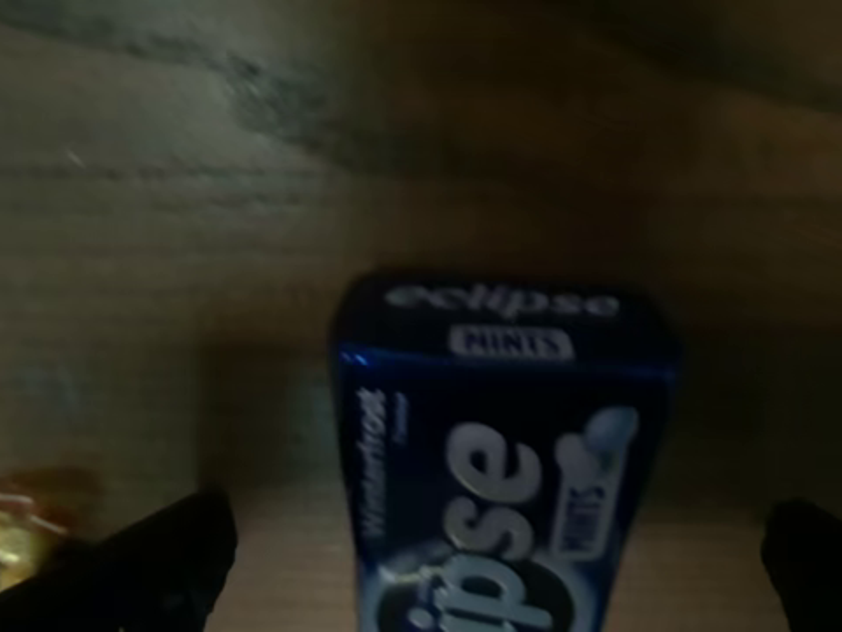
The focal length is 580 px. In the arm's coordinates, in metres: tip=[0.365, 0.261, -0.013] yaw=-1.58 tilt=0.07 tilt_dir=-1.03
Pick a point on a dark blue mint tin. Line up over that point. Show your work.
Dark blue mint tin: at (506, 474)
Spot straight below the gripper: (505, 498)
Offset right in the image ~ -0.002 m
Offset up in the image ~ 0.026 m
Image right, in the arm's axes = (cos(yaw), sin(yaw)) = (cos(-1.58), sin(-1.58)) = (-0.009, -1.000)
Image up, in the arm's axes = (-sin(yaw), cos(yaw)) = (1.000, -0.009)
Move = offset right * image right + offset up * image up = -0.002 * (-0.009, -1.000) + 0.026 * (1.000, -0.009) = (0.026, 0.002) m
Target = tip + move = (0.365, 0.261) + (0.026, 0.002) = (0.391, 0.263) m
Length of the move = sqrt(0.026**2 + 0.002**2) = 0.026 m
Already lined up (within 0.02 m)? 0.026 >= 0.02, so no
